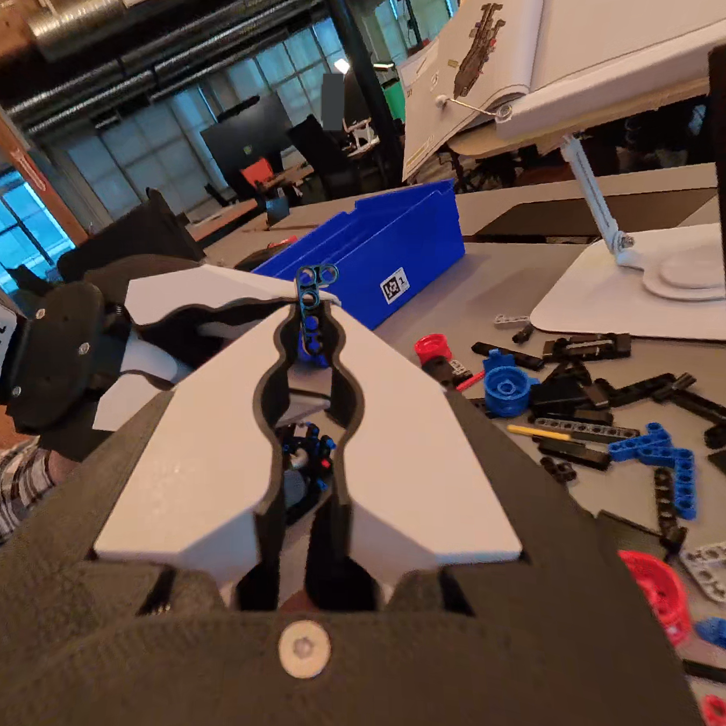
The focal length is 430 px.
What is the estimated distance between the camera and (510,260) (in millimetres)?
542

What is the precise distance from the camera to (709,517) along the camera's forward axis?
0.232 metres

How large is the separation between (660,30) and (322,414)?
36.4 centimetres

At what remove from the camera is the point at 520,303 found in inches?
17.79

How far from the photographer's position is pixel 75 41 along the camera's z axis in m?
3.599

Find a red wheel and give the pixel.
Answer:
(654, 588)

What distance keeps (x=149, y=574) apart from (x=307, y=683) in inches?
1.05

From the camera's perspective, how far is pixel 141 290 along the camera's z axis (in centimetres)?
18.8

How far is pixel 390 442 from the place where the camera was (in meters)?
0.084

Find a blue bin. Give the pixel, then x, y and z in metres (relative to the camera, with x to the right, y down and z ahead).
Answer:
(385, 247), at (0.022, -0.138, 0.515)

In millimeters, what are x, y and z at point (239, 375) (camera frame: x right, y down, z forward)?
(-29, 3, 96)

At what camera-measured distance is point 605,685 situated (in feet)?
0.181

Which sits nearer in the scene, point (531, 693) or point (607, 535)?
point (531, 693)

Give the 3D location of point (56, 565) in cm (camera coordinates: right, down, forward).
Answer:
(-4.4, 2.9, 5.7)

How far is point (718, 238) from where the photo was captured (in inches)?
15.82

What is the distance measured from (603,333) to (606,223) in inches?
4.50

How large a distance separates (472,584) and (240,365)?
64mm

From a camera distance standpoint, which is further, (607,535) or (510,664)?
(607,535)
